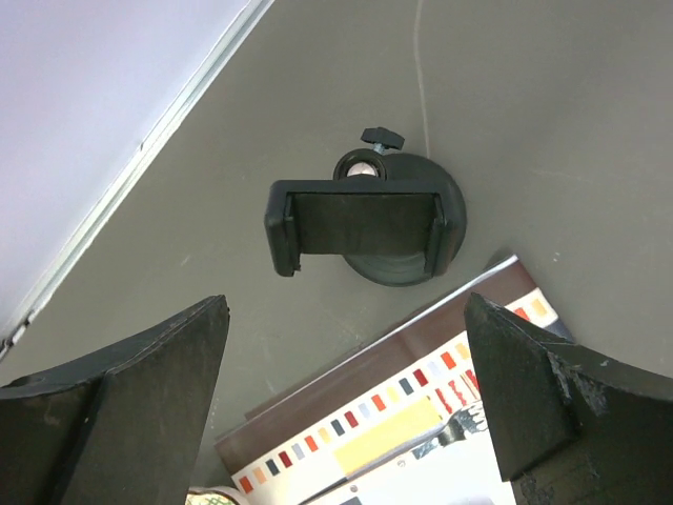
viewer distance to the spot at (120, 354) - 92 millimeters
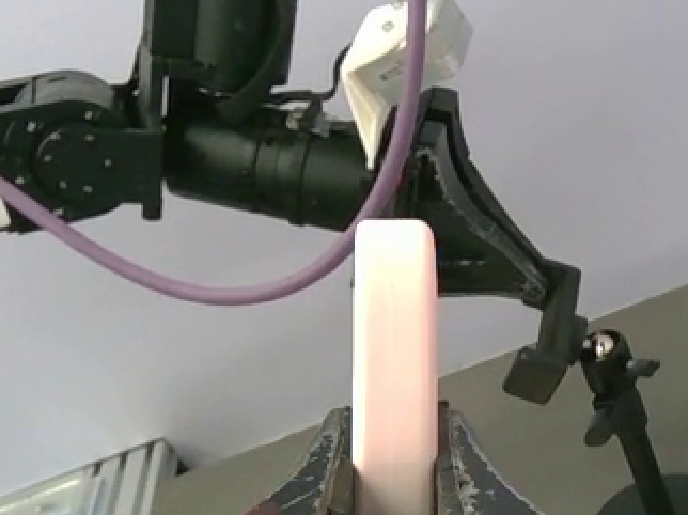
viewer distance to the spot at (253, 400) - 823 millimeters
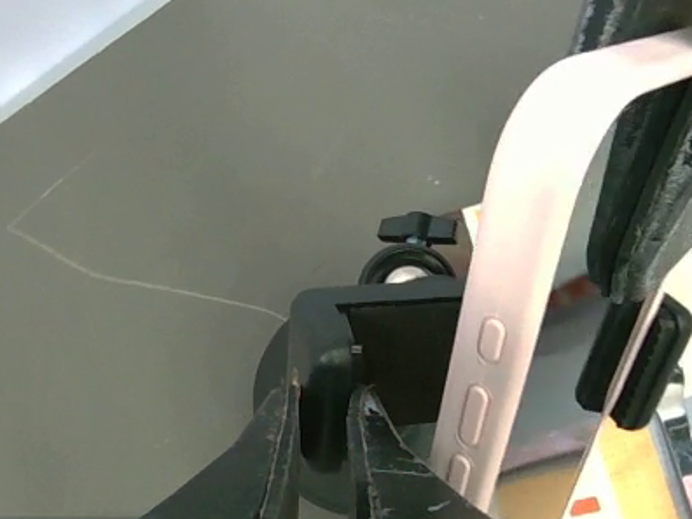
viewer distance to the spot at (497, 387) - 100 millimeters
